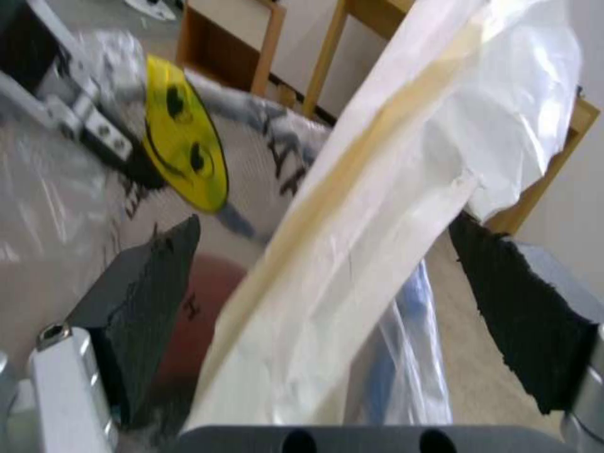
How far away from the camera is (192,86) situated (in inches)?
8.34

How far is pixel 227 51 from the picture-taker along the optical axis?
1554mm

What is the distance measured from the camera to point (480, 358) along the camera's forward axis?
42.83 inches

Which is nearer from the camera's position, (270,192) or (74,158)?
(74,158)

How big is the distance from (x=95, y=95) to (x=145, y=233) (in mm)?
77

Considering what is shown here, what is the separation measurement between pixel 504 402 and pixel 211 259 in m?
1.088

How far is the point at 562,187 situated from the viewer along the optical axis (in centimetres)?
201.1

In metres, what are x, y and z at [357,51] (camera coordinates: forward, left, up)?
(2.113, -0.382, 0.908)

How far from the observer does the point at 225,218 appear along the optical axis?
25.0 centimetres

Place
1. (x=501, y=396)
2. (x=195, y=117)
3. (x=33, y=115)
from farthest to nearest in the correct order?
1. (x=501, y=396)
2. (x=195, y=117)
3. (x=33, y=115)

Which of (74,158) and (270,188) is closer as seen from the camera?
(74,158)

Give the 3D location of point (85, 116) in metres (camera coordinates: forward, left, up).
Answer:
(0.179, 0.127, 0.049)

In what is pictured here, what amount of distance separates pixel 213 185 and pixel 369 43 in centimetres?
212.1

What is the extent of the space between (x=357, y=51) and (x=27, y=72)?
2.198 meters

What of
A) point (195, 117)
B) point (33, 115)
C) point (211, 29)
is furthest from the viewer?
point (211, 29)

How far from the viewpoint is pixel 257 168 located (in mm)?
236

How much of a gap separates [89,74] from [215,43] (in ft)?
5.074

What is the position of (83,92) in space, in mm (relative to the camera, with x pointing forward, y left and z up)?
(177, 127, 58)

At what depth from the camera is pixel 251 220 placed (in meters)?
0.250

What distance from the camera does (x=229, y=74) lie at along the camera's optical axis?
62.10 inches

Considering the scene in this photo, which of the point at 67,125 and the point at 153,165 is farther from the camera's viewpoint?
the point at 153,165

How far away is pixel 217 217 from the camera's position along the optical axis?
249 mm
